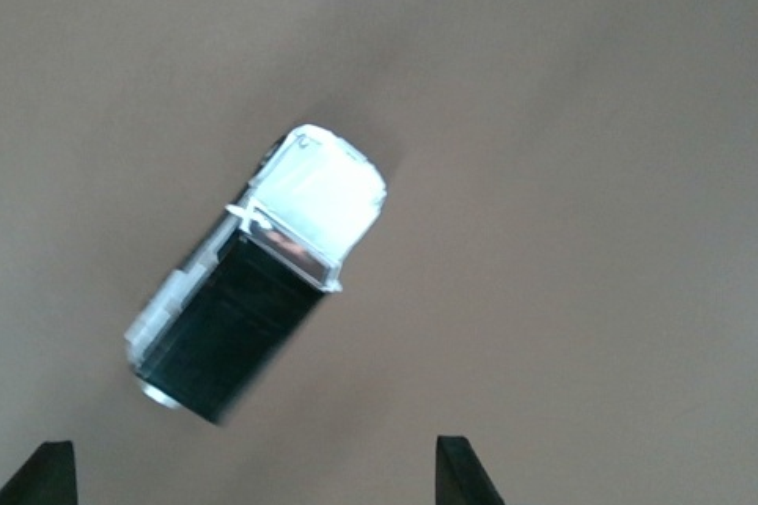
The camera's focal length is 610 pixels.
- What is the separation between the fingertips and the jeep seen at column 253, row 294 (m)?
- About 0.082 m
